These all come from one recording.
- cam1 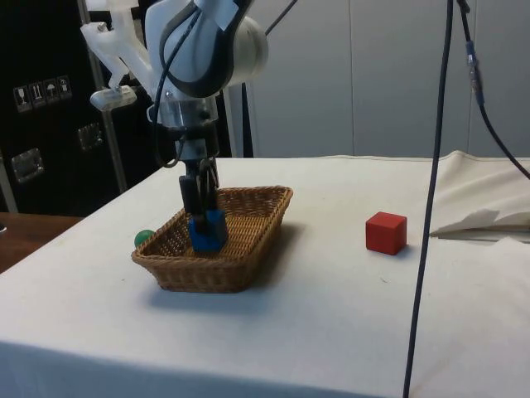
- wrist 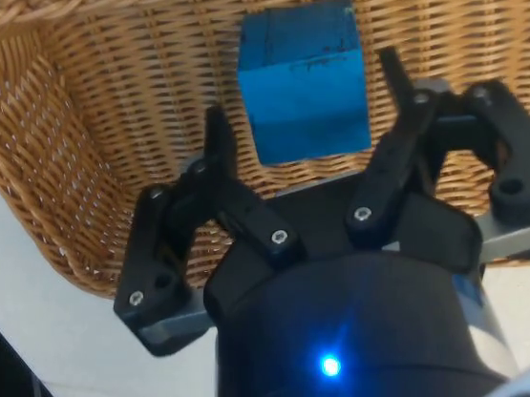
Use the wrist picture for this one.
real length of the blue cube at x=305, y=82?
Measured end to end, the blue cube at x=305, y=82 is approximately 6.8 centimeters.
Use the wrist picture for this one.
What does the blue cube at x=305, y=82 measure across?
The estimated width of the blue cube at x=305, y=82 is 4.8 centimeters.
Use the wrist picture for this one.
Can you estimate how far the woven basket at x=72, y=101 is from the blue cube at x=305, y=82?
A straight line from the blue cube at x=305, y=82 to the woven basket at x=72, y=101 would be 13.8 centimeters long.
